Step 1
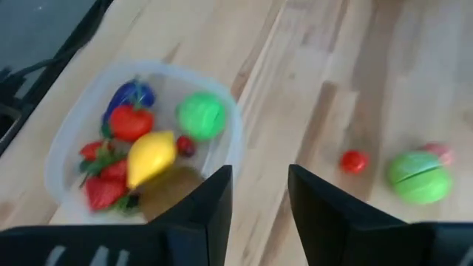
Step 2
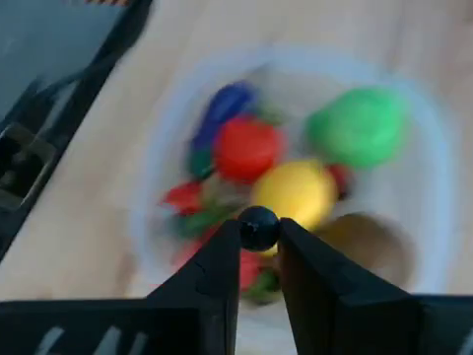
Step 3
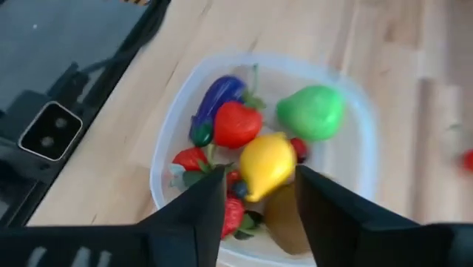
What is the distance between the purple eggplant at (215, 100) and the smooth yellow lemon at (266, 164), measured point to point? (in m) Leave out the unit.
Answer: 0.072
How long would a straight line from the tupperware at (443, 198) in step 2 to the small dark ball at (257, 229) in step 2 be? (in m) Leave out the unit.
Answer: 0.172
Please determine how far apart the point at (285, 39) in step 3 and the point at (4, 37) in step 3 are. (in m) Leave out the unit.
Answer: 0.319
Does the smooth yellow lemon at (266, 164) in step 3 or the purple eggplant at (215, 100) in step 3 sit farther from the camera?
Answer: purple eggplant
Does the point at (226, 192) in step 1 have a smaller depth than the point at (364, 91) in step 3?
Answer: Yes
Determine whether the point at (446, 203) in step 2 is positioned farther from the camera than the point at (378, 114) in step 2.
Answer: Yes
